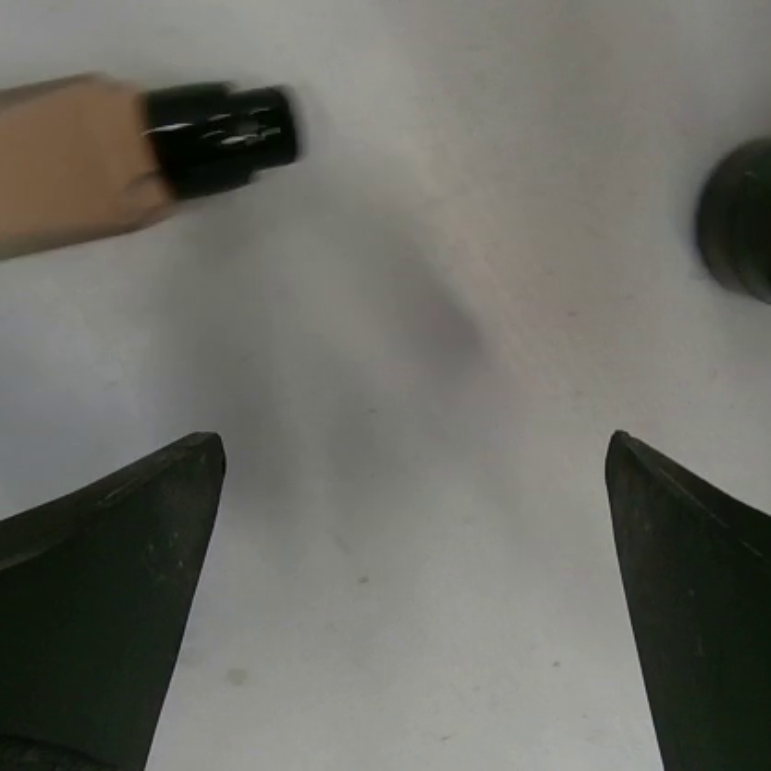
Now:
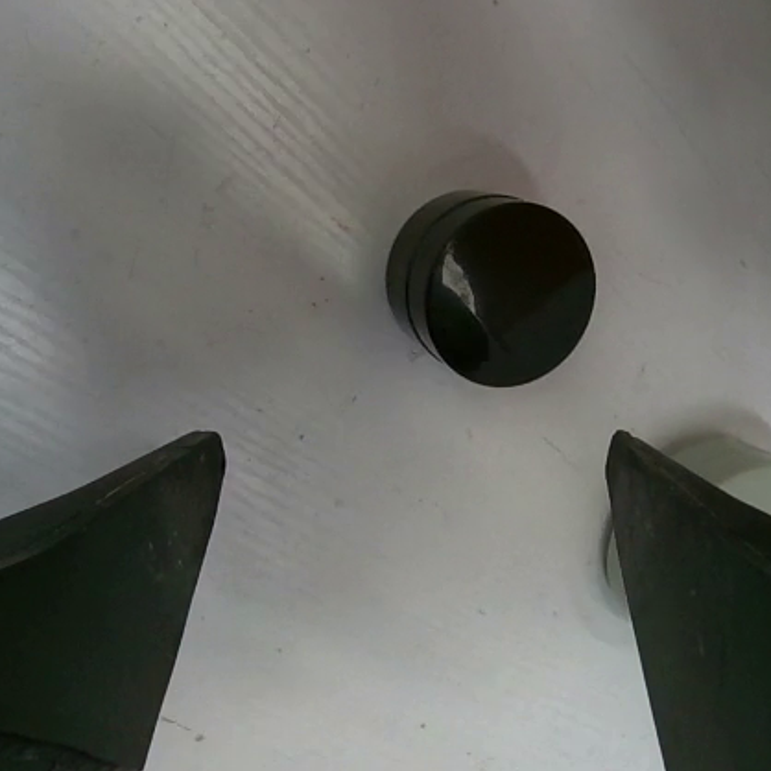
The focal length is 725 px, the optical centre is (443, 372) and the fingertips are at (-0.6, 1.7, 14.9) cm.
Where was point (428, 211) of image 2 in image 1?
[757, 144]
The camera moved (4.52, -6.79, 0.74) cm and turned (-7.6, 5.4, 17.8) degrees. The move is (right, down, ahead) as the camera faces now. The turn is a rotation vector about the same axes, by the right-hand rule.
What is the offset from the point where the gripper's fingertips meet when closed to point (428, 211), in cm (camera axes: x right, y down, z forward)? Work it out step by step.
Same point in image 1: (757, 144)
Lens distortion: small
Corrected for the turn = (757, 144) rotated by (7.6, -5.4, -17.8) degrees = (595, -35)
Parallax in y = -35 − 211 = -246 px
Pixels from centre = -35 − 372 = -407 px
Depth = (focal length × move down − pixels from centre × move ahead) ÷ parallax = (725 × (-6.79) − (-407) × 0.74) ÷ (-246) = (-4922.75 − (-301.18)) ÷ (-246) = -4621.57 ÷ (-246) = 18.8 cm
Right of the camera = (x − centre x) × depth ÷ focal length = (428 − 443) × 18.8 ÷ 725 = -0.4 cm
Down from the camera = (y − centre y) × depth ÷ focal length = (211 − 372) × 18.8 ÷ 725 = -4.2 cm
Offset = (right, down, depth) − fingertips = (-0.4, -4.2, 18.8) − (-0.6, 1.7, 14.9) = (0.2, -5.9, 3.9) cm
Is that point where the fingertips would close? no
